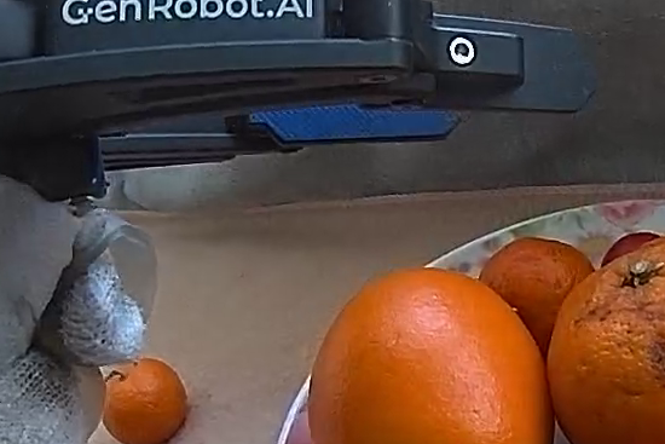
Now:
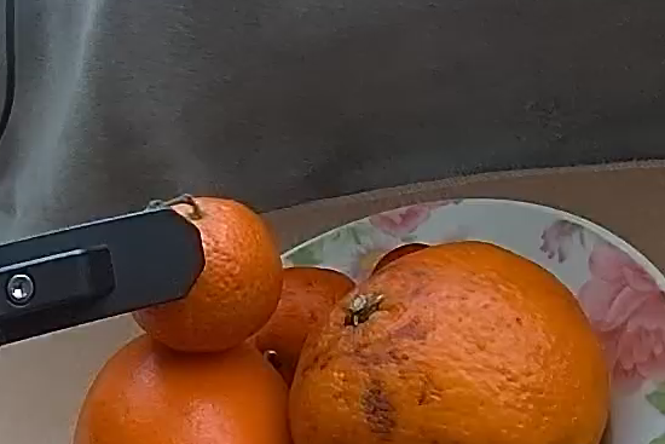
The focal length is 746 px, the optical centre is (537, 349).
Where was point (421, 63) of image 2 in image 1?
[660, 72]
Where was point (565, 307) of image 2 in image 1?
out of view
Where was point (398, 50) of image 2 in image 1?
[642, 57]
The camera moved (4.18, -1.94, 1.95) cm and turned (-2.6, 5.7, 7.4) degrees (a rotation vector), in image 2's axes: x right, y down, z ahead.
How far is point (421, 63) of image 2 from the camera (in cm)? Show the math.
In image 1: (660, 72)
Lens distortion: too large to triangulate
Estimated depth: about 22.2 cm
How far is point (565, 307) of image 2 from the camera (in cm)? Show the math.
In image 1: out of view, so can't triangulate
Estimated depth: about 15.9 cm
